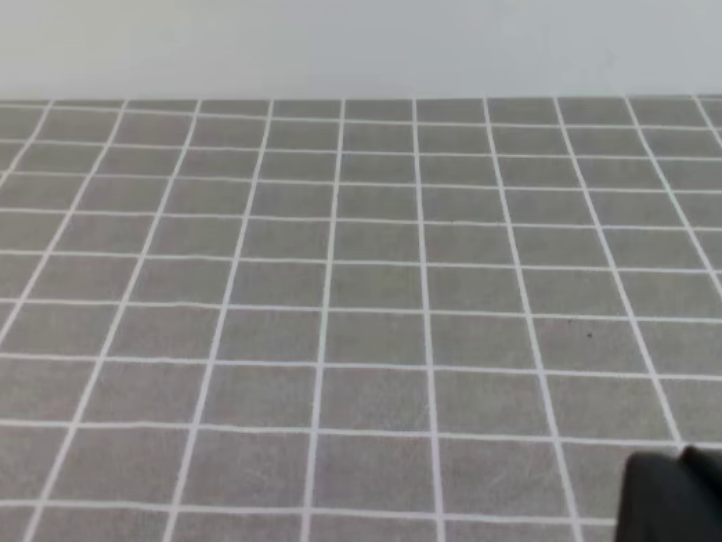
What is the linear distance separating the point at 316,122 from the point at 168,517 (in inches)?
12.56

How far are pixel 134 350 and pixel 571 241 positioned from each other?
23.1 cm

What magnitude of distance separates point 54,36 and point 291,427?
33.6cm

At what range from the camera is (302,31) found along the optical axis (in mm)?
535

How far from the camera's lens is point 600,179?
492mm

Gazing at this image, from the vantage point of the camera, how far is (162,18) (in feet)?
1.727

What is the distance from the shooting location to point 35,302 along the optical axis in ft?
1.189

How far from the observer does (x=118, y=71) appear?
540 millimetres

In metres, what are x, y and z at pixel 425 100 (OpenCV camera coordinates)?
(0.043, -0.114, 0.570)

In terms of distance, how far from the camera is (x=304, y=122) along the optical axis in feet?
1.768

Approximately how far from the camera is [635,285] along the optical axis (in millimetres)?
412

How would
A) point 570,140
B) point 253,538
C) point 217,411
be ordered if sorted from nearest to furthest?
point 253,538
point 217,411
point 570,140

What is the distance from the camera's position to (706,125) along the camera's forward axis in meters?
0.547

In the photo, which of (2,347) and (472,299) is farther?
(472,299)

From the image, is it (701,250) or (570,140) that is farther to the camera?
(570,140)

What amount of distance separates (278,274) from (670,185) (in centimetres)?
23.5

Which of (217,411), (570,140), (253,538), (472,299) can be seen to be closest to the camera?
(253,538)

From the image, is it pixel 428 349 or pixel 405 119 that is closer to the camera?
pixel 428 349

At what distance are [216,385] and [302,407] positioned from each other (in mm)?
36

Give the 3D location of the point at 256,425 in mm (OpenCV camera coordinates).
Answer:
(-40, 59, 318)

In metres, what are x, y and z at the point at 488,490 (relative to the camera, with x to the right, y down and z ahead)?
(0.046, 0.079, 0.304)

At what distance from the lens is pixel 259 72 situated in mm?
549

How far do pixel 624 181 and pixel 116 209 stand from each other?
0.927 feet
